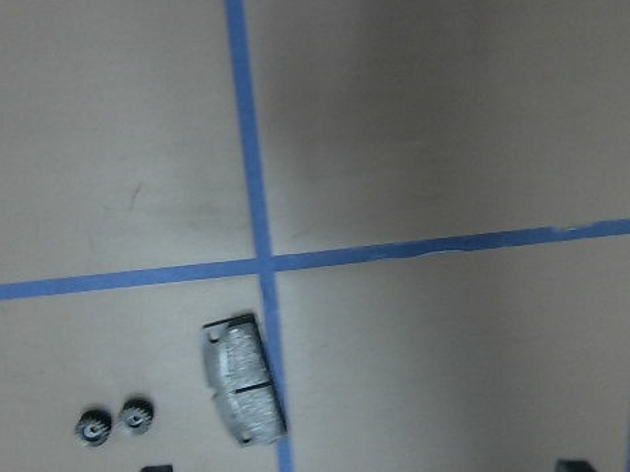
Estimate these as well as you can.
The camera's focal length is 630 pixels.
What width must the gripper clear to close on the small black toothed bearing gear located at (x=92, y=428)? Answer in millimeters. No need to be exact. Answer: 22
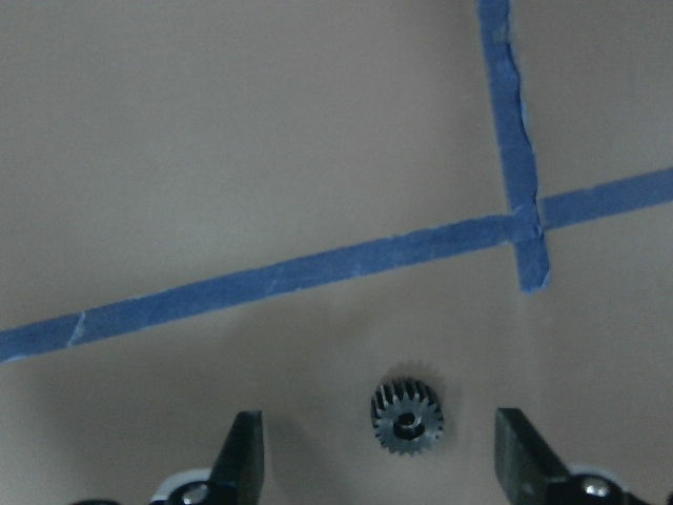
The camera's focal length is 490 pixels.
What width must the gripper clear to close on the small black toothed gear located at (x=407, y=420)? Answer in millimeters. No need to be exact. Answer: 23
